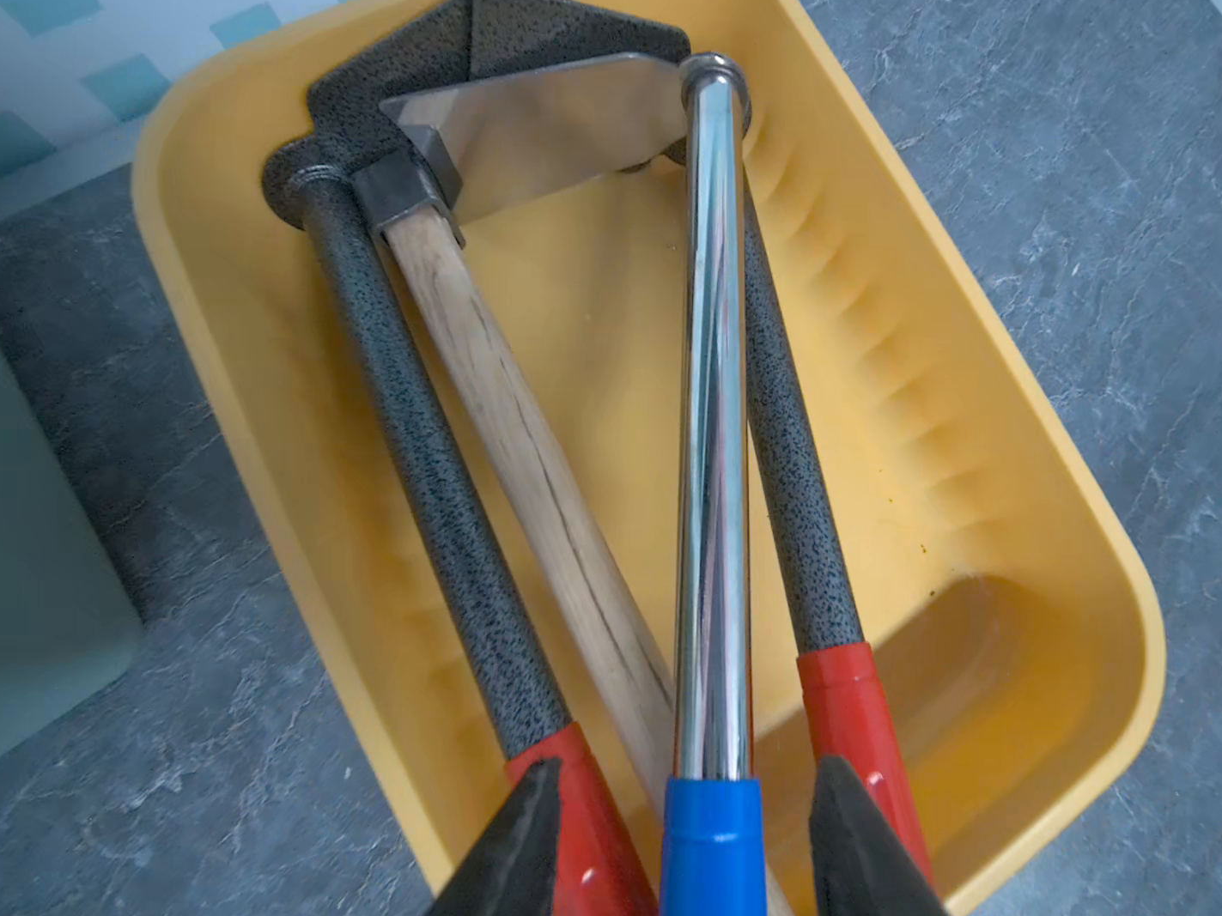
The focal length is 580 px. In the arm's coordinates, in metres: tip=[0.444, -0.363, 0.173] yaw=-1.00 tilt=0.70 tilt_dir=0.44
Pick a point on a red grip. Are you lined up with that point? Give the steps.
Red grip: pixel (604, 896)
Where the gripper would land, going straight down: (654, 720)
Error right in the picture ≈ -0.014 m
Error up in the picture ≈ -0.041 m
Picture right, in the arm's axes = (cos(yaw), sin(yaw)) = (cos(-1.00), sin(-1.00)) = (0.540, -0.841)
Picture up, in the arm's axes = (-sin(yaw), cos(yaw)) = (0.841, 0.540)
Move = error right × picture right + error up × picture up = -0.014 × (0.540, -0.841) + (-0.041) × (0.841, 0.540) = (-0.042, -0.010) m
Goal = tip + move = (0.444, -0.363) + (-0.042, -0.010) = (0.402, -0.373) m
Distance to move = √((-0.042)² + (-0.010)²) = 0.043 m
Lined up (within 0.02 m)? 0.043 ≥ 0.02, so no
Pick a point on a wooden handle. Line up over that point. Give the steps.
Wooden handle: pixel (531, 464)
Where the gripper would land, going straight down: (654, 720)
Error right in the picture ≈ -0.043 m
Error up in the picture ≈ 0.079 m
Picture right, in the arm's axes = (cos(yaw), sin(yaw)) = (cos(-1.00), sin(-1.00)) = (0.540, -0.841)
Picture up, in the arm's axes = (-sin(yaw), cos(yaw)) = (0.841, 0.540)
Move = error right × picture right + error up × picture up = -0.043 × (0.540, -0.841) + 0.079 × (0.841, 0.540) = (0.043, 0.079) m
Goal = tip + move = (0.444, -0.363) + (0.043, 0.079) = (0.487, -0.284) m
Distance to move = √(0.043² + 0.079²) = 0.090 m
Lined up to begin with (within 0.02 m)? 0.090 ≥ 0.02, so no
